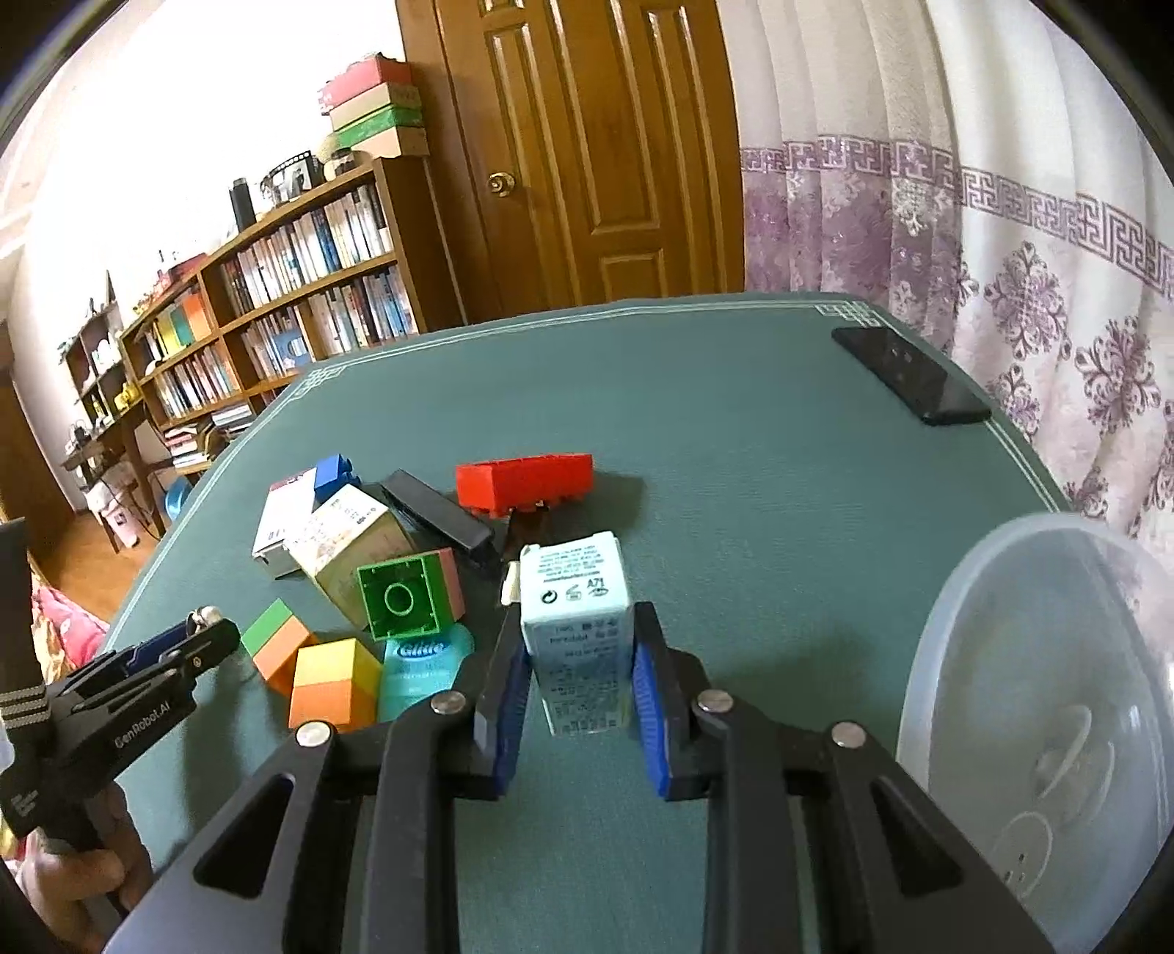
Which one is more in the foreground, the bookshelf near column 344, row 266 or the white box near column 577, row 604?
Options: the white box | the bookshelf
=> the white box
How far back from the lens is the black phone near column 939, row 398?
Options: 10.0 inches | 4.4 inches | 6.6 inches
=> 10.0 inches
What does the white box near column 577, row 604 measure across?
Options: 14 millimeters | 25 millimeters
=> 25 millimeters
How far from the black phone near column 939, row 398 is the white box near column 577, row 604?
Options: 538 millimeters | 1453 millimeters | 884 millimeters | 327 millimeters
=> 327 millimeters
